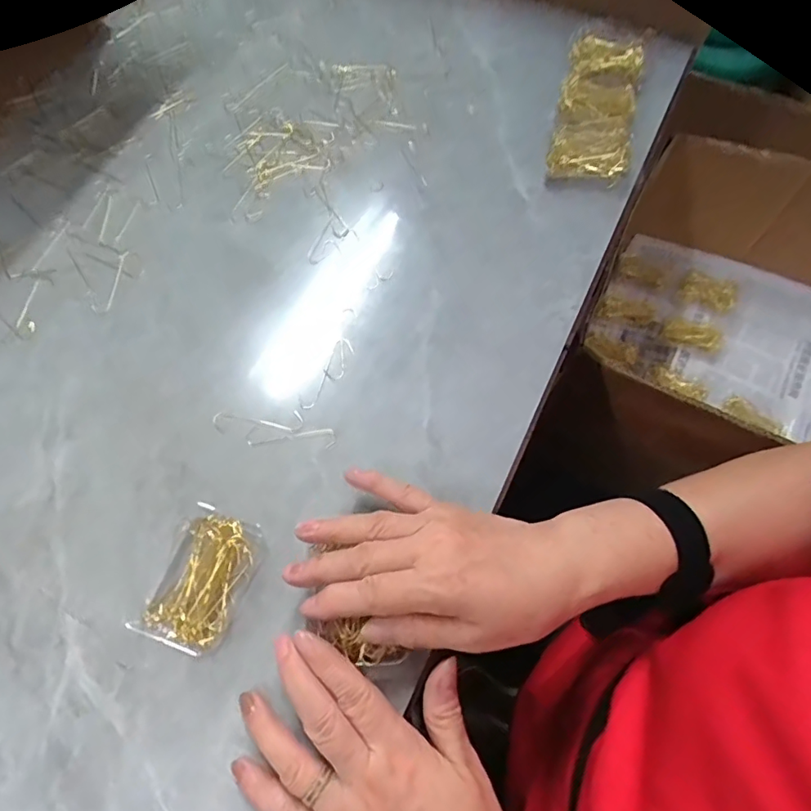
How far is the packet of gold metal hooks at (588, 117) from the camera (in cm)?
48.1
